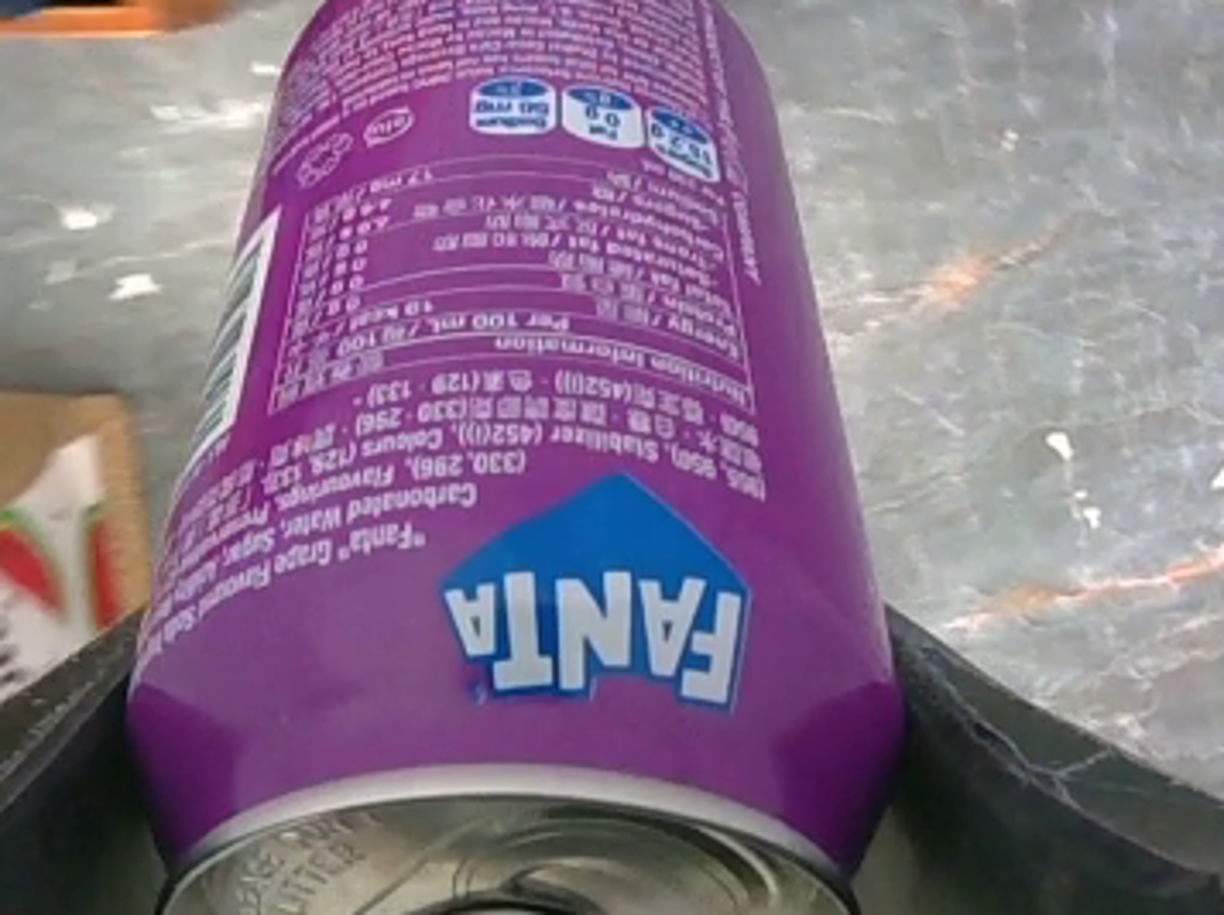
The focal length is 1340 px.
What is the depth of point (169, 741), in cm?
10.1
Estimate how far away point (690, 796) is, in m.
0.089
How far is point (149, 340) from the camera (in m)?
0.397
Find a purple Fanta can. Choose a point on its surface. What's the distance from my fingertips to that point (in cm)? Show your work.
Where the fingertips would meet: pixel (517, 632), depth: about 14.9 cm
Purple Fanta can: pixel (516, 697), depth: about 8.9 cm
Ahead = object depth - fingertip depth = 8.9 - 14.9 = -6.0 cm
Right of the fingertips: about 0.1 cm
Down from the fingertips: about -0.2 cm
Total distance = sqrt(ahead^2 + right^2 + down^2) = sqrt((-6.0)^2 + 0.1^2 + (-0.2)^2) = 6.0 cm
